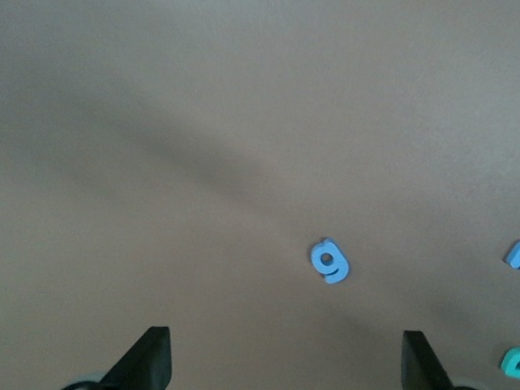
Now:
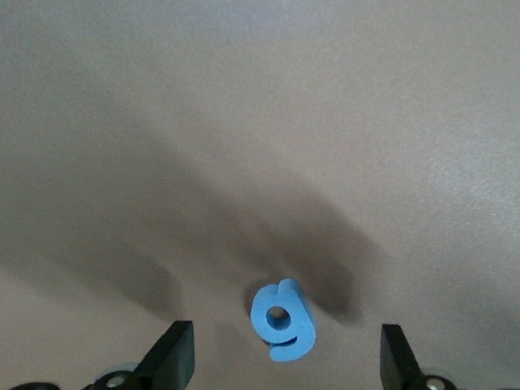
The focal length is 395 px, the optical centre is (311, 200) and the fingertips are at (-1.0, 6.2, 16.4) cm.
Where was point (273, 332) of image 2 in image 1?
[324, 267]
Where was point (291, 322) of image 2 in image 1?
[334, 262]
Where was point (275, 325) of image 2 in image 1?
[325, 264]
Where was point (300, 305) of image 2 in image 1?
[338, 252]
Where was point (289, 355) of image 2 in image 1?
[335, 280]
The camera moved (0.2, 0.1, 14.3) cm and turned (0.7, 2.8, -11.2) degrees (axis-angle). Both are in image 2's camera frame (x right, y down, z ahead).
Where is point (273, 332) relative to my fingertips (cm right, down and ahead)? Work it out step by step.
Same point in image 1: (324, 267)
Lens distortion: small
Corrected for the turn = (324, 267) rotated by (-0.7, -2.8, 11.2) degrees = (291, 271)
Parallax in y = 271 - 332 = -61 px
Pixels from centre = 271 - 200 = 71 px
Depth = (focal length * move down - pixels from centre * move ahead) / parallax = (395 * 0.1 - 71 * 14.3) / (-61) = (39.5 - 1015.3) / (-61) = -975.8 / (-61) = 16.0 cm
Right of the camera = (x - centre x) * depth / focal length = (273 - 311) * 16.0 / 395 = -1.5 cm
Down from the camera = (y - centre y) * depth / focal length = (332 - 200) * 16.0 / 395 = 5.3 cm
From the fingertips = (right, down, depth) - fingertips = (-1.5, 5.3, 16.0) - (-1.0, 6.2, 16.4) = (-0.5, -0.9, -0.4) cm
If I closed now, would that point be between the fingertips? yes
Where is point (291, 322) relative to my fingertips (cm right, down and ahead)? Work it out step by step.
Same point in image 1: (334, 262)
Lens distortion: small
Corrected for the turn = (334, 262) rotated by (-0.7, -2.8, 11.2) degrees = (302, 268)
Parallax in y = 268 - 322 = -54 px
Pixels from centre = 268 - 200 = 68 px
Depth = (focal length * move down - pixels from centre * move ahead) / parallax = (395 * 0.1 - 68 * 14.3) / (-54) = (39.5 - 972.4) / (-54) = -932.9 / (-54) = 17.3 cm
Right of the camera = (x - centre x) * depth / focal length = (291 - 311) * 17.3 / 395 = -0.9 cm
Down from the camera = (y - centre y) * depth / focal length = (322 - 200) * 17.3 / 395 = 5.3 cm
From the fingertips = (right, down, depth) - fingertips = (-0.9, 5.3, 17.3) - (-1.0, 6.2, 16.4) = (0.1, -0.9, 0.9) cm
If I closed now, would that point be between the fingertips? maybe
